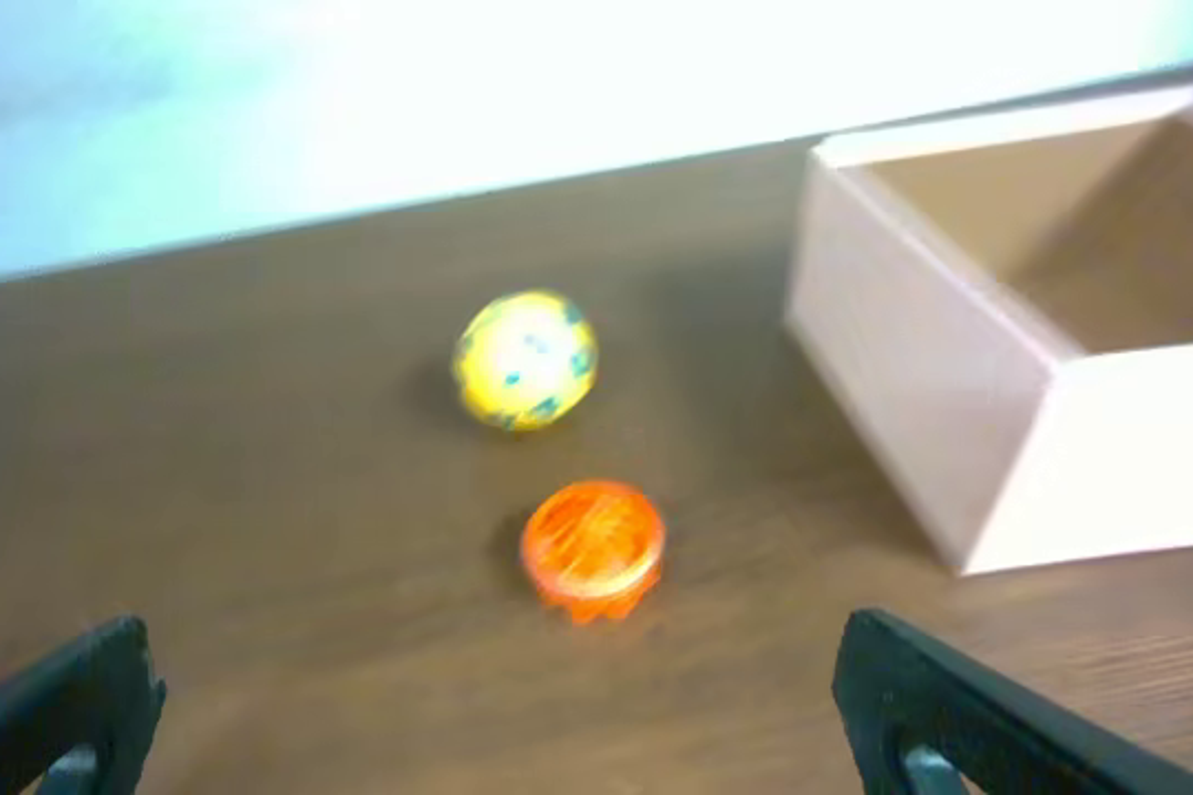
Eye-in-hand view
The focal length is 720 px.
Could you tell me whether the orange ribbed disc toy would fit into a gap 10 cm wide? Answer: yes
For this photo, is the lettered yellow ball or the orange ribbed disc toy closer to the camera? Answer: the orange ribbed disc toy
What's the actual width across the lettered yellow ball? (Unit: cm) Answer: approximately 6.8 cm
